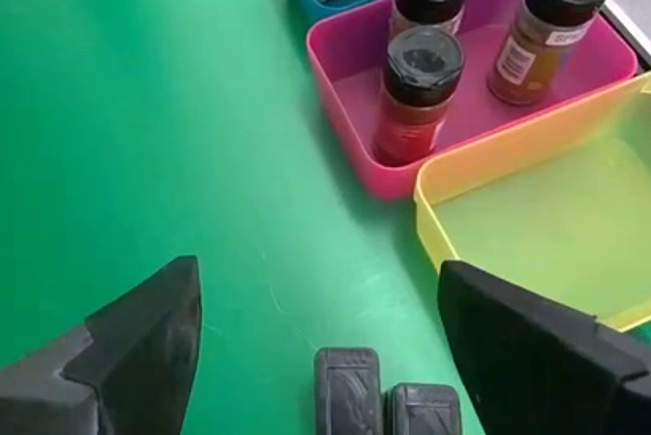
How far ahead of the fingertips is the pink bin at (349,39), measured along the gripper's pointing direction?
0.300 m
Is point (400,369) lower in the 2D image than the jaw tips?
yes
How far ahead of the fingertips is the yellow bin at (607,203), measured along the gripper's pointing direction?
0.233 m
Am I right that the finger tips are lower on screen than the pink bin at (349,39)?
yes
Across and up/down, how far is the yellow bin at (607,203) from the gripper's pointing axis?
right by 0.217 m and down by 0.075 m
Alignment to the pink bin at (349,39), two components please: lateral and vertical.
right by 0.043 m and up by 0.027 m
